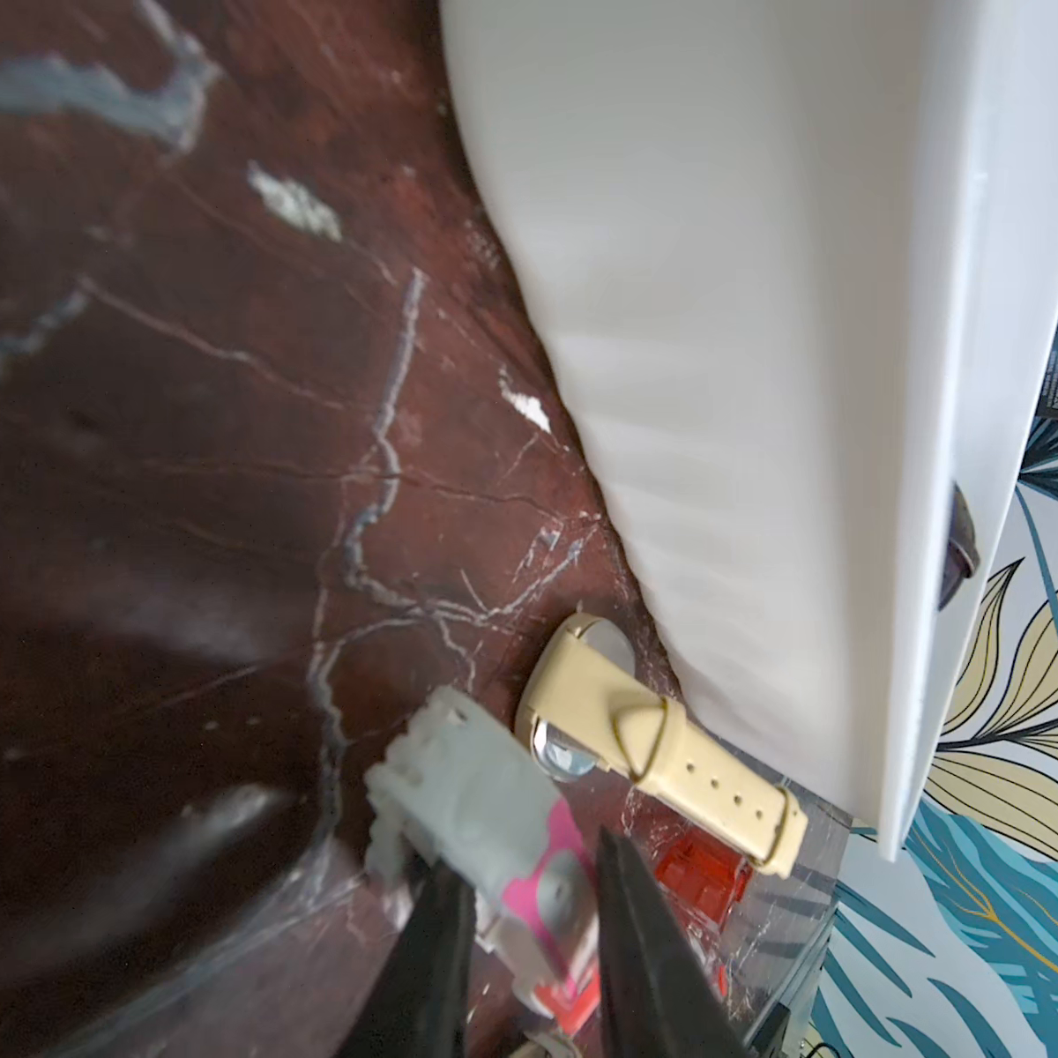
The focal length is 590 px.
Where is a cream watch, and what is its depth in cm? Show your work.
Pixel: (623, 729)
Opposite edges: (540, 659), (764, 871)
Size in pixels = √((764 − 540)² + (871 − 659)²) = 308 px
Actual size ≈ 6.7 cm
Depth = focal length × actual size ÷ size in pixels = 590 × 6.7 ÷ 308 = 12.8 cm
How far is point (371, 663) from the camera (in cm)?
9.4
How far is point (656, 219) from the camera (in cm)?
6.5
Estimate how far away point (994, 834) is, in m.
0.579
